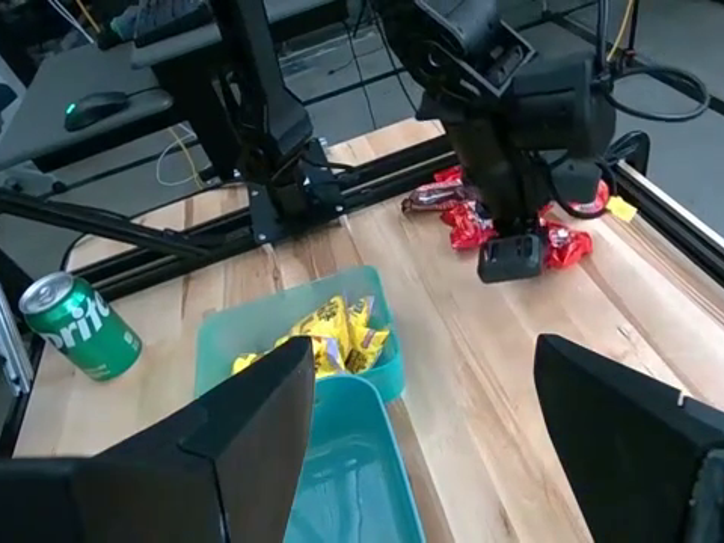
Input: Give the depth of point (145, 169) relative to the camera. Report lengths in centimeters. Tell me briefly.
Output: The camera is separated from point (145, 169) by 286.3 cm.
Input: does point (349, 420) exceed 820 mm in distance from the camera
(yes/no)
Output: no
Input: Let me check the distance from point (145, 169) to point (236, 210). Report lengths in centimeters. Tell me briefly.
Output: A straight line from point (145, 169) to point (236, 210) would be 245.3 cm long.
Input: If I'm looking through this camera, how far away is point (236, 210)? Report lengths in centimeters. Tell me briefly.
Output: The depth of point (236, 210) is 70.9 cm.
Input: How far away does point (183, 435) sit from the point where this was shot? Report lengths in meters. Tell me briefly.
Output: From the lens, point (183, 435) is about 0.063 m away.
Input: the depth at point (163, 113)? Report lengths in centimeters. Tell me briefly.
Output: From where the picture was taken, point (163, 113) is about 98.1 cm away.
